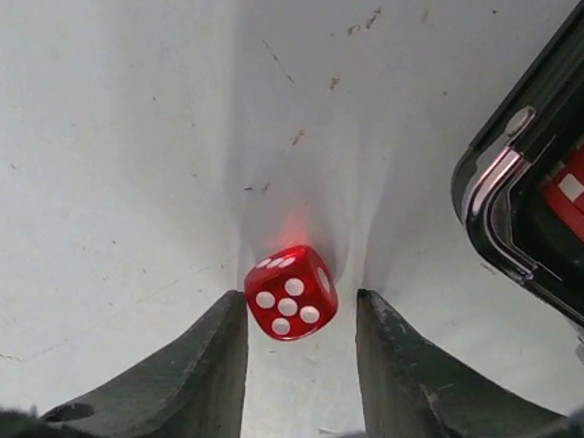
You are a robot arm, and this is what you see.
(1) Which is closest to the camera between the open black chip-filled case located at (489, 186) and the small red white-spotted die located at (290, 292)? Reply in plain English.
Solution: Should be the open black chip-filled case.
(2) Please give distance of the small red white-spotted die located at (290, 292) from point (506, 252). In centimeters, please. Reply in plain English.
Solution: Around 5.4 cm, point to point.
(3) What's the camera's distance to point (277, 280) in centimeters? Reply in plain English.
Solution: Its depth is about 14.1 cm.
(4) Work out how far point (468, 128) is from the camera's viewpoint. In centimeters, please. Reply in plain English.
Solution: Close to 13.5 cm.
